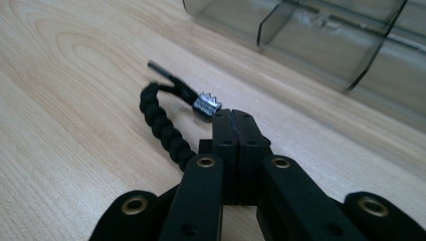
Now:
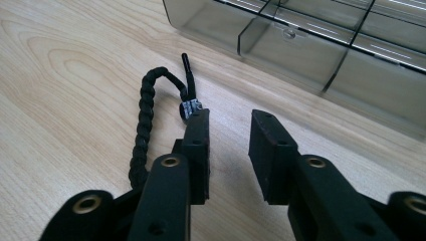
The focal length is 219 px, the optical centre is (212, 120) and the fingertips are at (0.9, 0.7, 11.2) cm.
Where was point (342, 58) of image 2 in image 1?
[375, 52]
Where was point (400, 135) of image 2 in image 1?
out of view
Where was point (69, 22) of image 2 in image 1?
[80, 5]
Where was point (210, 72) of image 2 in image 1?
[226, 63]
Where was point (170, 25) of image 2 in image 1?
[185, 12]
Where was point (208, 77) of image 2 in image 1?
[223, 69]
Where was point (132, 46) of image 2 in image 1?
[143, 33]
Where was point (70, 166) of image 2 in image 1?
[74, 155]
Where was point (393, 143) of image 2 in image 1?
[424, 149]
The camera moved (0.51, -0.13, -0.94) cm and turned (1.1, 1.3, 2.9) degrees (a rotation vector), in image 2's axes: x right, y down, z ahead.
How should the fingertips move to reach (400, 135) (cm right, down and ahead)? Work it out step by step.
Match in image 1: out of view, so can't triangulate
Depth by eye ≈ 12.4 cm
Right of the camera = (x - centre x) * depth / focal length = (400 - 212) * 12.4 / 219 = 10.6 cm
Down from the camera = (y - centre y) * depth / focal length = (135 - 120) * 12.4 / 219 = 0.8 cm
From the fingertips = (right, down, depth) - fingertips = (10.6, 0.8, 12.4) - (0.9, 0.7, 11.2) = (9.7, 0.1, 1.2) cm
Is that point where the fingertips would close? no
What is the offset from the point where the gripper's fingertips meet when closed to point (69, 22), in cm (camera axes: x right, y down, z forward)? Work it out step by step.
Match in image 1: (80, 5)
Lens distortion: small
Corrected for the turn = (80, 5) rotated by (-1.1, -1.3, -2.9) degrees = (69, 16)
Disparity in y = 16 - 22 = -6 px, too small to triangulate
Depth by eye ≈ 19.4 cm
Right of the camera ≈ -12.8 cm
Down from the camera ≈ -8.8 cm
From the fingertips = (right, down, depth) - fingertips = (-12.8, -8.8, 19.4) - (0.9, 0.7, 11.2) = (-13.7, -9.5, 8.2) cm
Is that point where the fingertips would close? no
